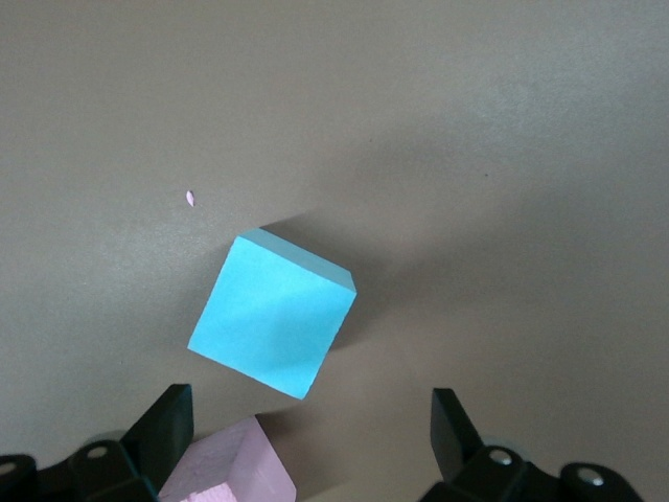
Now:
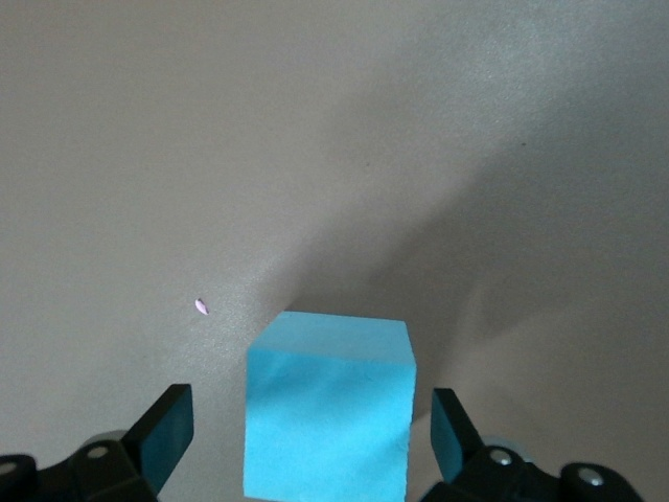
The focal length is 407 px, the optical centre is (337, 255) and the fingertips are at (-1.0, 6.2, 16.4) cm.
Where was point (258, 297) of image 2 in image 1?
[242, 209]
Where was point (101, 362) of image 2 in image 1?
[79, 211]
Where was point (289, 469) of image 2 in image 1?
[231, 337]
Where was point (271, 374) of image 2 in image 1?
[246, 261]
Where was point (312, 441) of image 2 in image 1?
[257, 322]
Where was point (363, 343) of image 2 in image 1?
[320, 268]
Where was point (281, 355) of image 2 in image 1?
[261, 249]
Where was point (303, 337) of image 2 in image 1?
[276, 246]
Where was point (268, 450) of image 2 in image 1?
[219, 318]
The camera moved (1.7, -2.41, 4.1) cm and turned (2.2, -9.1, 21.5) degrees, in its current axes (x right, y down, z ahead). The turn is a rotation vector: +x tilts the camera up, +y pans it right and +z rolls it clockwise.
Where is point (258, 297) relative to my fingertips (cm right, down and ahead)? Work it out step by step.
In image 1: (242, 209)
Lens distortion: small
Corrected for the turn = (242, 209) rotated by (-2.2, 9.1, -21.5) degrees = (300, 251)
Disparity in y = 251 - 297 = -46 px
Pixels from centre = 251 - 255 = -4 px
Depth = (focal length × move down - pixels from centre × move ahead) / disparity = (407 × (-2.41) - (-4) × 4.1) / (-46) = (-980.87 - (-16.4)) / (-46) = -964.47 / (-46) = 21.0 cm
Right of the camera = (x - centre x) × depth / focal length = (258 - 337) × 21.0 / 407 = -4.1 cm
Down from the camera = (y - centre y) × depth / focal length = (297 - 255) × 21.0 / 407 = 2.2 cm
Offset = (right, down, depth) - fingertips = (-4.1, 2.2, 21.0) - (-1.0, 6.2, 16.4) = (-3.1, -4.0, 4.6) cm
Is that point where the fingertips would close? no
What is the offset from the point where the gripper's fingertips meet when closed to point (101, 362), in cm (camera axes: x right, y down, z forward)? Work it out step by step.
In image 1: (79, 211)
Lens distortion: small
Corrected for the turn = (79, 211) rotated by (-2.2, 9.1, -21.5) degrees = (165, 308)
Disparity in x = 165 - 101 = 64 px
Pixels from centre = 165 - 337 = -172 px
Depth = (focal length × move right - pixels from centre × move ahead) / disparity = (407 × 1.7 - (-172) × 4.1) / 64 = (691.9 - (-705.2)) / 64 = 1397.1 / 64 = 21.8 cm
Right of the camera ≈ -12.8 cm
Down from the camera ≈ 5.8 cm
Offset = (right, down, depth) - fingertips = (-12.8, 5.8, 21.8) - (-1.0, 6.2, 16.4) = (-11.8, -0.4, 5.4) cm
Is that point where the fingertips would close? no
